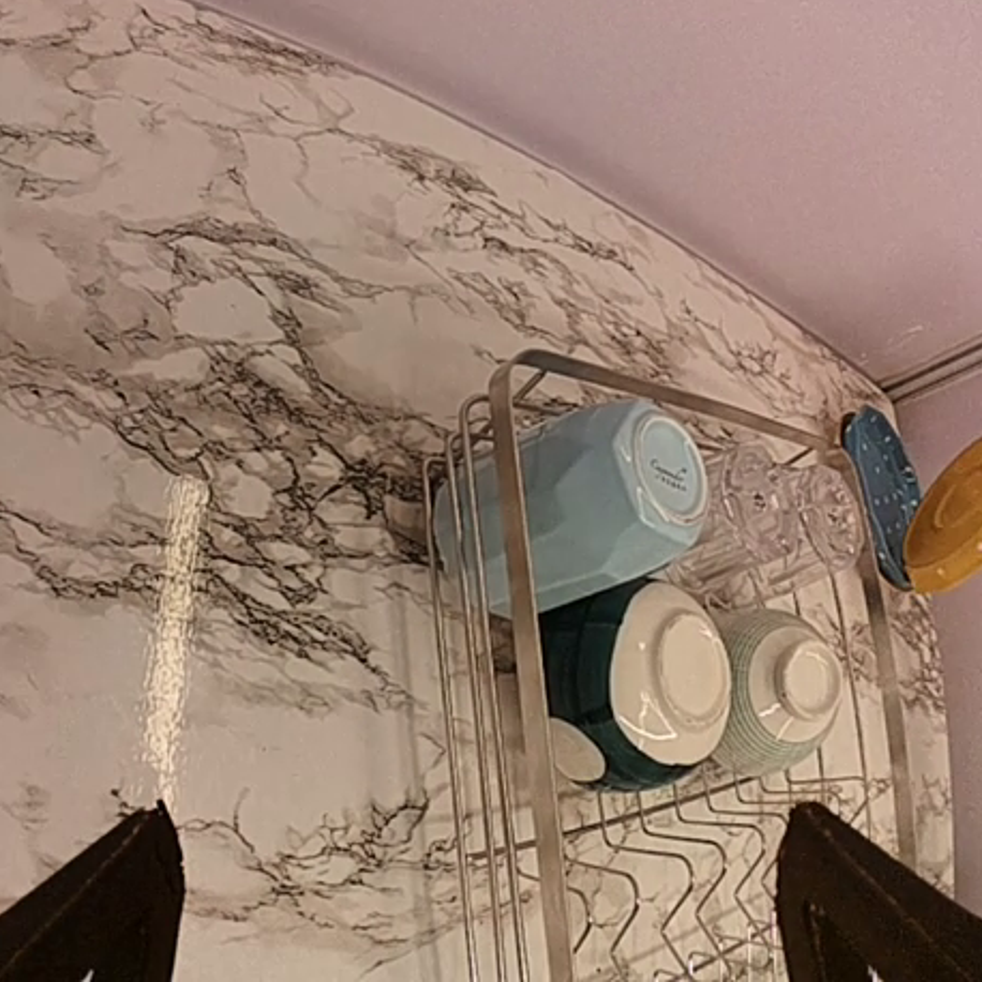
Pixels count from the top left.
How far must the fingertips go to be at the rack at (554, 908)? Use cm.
My estimate: 17.5 cm.
